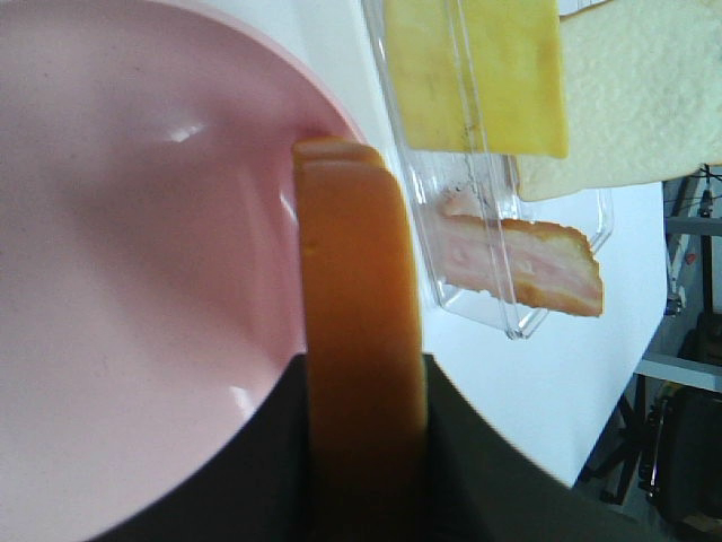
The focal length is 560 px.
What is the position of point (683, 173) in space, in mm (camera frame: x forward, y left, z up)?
(309, -178, 40)

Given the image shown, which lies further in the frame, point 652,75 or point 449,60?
point 652,75

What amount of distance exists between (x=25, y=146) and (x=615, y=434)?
2.75 meters

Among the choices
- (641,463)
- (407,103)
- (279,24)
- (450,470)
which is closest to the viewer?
(450,470)

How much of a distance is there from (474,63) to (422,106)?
0.04 m

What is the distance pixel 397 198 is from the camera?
0.09 meters

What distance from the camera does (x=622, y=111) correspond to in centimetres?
30.5

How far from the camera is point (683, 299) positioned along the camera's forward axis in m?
3.11

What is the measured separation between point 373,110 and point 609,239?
335 mm

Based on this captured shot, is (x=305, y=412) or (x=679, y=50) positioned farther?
(x=679, y=50)

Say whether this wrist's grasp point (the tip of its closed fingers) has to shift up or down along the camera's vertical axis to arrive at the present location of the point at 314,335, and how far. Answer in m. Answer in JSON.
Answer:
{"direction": "up", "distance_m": 0.018}

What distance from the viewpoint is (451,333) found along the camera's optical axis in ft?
1.08

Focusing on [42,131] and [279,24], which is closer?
[42,131]

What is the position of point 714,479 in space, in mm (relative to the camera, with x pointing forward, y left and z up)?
(2167, -1376, -902)

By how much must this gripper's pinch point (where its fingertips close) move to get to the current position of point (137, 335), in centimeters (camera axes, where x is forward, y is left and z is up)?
(6.1, 7.2, 0.3)

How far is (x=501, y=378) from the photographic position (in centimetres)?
37.8

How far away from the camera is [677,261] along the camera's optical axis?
9.953 ft

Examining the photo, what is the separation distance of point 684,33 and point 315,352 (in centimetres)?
28.7

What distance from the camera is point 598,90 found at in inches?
12.02

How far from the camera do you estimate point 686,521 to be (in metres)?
2.29

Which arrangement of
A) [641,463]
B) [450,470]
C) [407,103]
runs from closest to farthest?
[450,470], [407,103], [641,463]

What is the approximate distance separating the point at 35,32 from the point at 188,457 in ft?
0.47

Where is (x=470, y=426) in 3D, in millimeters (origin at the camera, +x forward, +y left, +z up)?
(87, -17, -28)

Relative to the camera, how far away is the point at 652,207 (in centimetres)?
59.2

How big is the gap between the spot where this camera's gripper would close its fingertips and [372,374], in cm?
4.0

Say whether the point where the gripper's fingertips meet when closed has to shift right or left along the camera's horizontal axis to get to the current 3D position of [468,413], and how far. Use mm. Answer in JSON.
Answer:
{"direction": "right", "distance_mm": 18}

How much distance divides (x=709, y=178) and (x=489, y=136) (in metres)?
3.37
